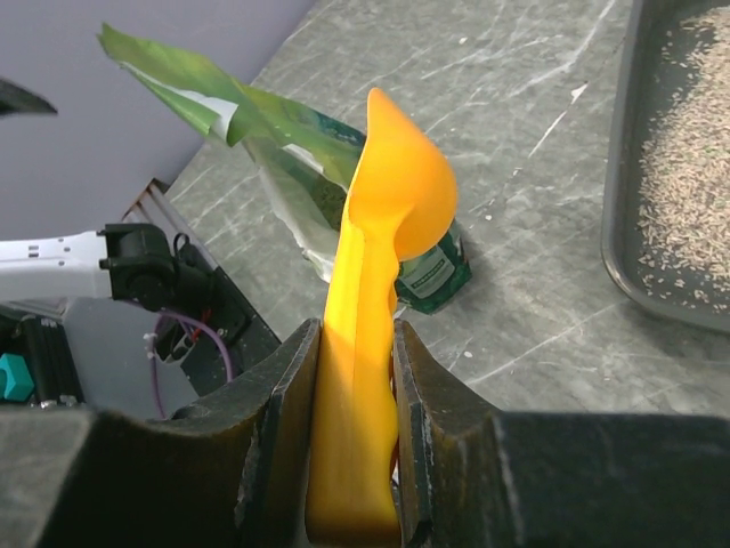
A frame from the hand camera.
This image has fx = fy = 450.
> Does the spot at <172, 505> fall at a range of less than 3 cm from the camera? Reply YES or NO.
NO.
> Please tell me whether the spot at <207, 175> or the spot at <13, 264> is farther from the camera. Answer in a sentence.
It's the spot at <207, 175>.
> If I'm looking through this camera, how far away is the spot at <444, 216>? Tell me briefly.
Maybe 18.6 cm.
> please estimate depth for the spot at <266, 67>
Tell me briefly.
About 75.7 cm.
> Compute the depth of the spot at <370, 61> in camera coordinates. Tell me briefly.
63.6 cm, roughly.
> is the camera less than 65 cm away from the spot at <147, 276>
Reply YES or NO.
YES.
